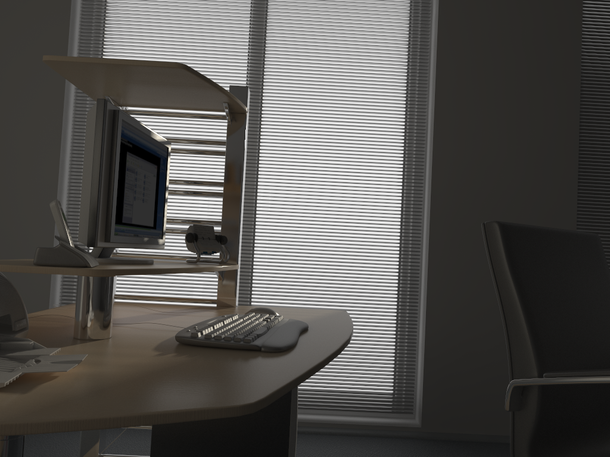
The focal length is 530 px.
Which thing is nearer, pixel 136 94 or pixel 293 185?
pixel 136 94

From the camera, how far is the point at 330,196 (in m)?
2.91

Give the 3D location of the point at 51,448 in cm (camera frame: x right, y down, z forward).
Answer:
(-115, 100, 239)

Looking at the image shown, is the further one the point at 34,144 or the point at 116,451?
the point at 34,144

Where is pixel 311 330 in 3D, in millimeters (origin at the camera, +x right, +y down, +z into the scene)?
(19, 284, 1468)

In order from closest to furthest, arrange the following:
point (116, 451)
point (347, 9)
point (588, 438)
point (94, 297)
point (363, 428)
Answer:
point (94, 297), point (588, 438), point (116, 451), point (363, 428), point (347, 9)

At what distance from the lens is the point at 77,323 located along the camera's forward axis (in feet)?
3.81

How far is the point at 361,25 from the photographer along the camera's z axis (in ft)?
10.1

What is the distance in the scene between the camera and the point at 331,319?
5.67 feet

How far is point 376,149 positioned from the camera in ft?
9.69

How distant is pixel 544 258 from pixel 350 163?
1.82 metres

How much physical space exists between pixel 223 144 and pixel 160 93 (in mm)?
320

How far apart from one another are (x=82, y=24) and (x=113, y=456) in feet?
7.66

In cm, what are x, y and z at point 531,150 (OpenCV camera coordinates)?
(123, -42, 288)

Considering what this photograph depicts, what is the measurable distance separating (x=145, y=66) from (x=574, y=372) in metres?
1.33

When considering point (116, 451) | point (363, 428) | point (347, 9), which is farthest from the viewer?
point (347, 9)

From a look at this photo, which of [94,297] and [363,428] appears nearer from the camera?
[94,297]

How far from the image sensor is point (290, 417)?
1.71 m

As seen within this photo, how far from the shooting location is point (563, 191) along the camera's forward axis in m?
2.87

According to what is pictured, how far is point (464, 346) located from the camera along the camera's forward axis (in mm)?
2825

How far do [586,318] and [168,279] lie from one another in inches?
83.6

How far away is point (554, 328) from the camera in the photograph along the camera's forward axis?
1.22m

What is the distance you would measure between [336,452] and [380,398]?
533 mm
